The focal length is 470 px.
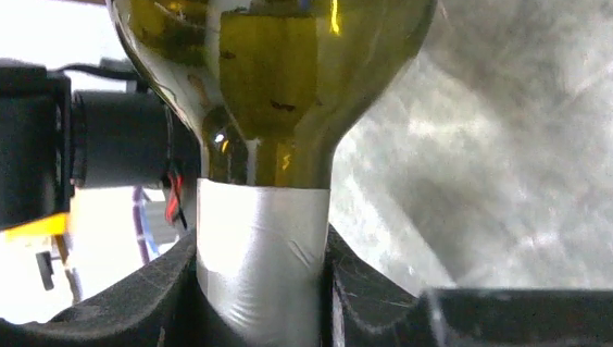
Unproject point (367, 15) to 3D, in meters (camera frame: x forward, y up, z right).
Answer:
(0.087, 0.029, 0.011)

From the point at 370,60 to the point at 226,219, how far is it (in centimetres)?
4.1

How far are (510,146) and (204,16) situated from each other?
3.69 inches

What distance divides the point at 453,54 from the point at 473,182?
40mm

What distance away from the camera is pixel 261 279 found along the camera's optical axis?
0.091 m

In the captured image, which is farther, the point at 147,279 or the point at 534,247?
the point at 534,247

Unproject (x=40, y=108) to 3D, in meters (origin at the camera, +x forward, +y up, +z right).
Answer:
(0.238, 0.034, -0.138)

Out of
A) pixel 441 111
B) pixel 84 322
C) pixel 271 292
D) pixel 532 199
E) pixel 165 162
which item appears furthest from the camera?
pixel 165 162

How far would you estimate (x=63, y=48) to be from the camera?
21.92 inches

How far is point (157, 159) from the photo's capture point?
293 mm

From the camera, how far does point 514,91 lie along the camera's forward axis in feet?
0.440

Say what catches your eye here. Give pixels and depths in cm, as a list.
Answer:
- olive-green wine bottle (275, 32): 8.4 cm

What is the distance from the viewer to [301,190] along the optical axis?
0.094 meters

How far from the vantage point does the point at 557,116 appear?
125 mm

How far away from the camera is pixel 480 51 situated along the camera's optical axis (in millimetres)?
142

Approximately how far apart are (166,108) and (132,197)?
0.466 ft

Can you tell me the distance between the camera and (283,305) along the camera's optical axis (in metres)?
0.092

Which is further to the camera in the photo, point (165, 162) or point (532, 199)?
point (165, 162)
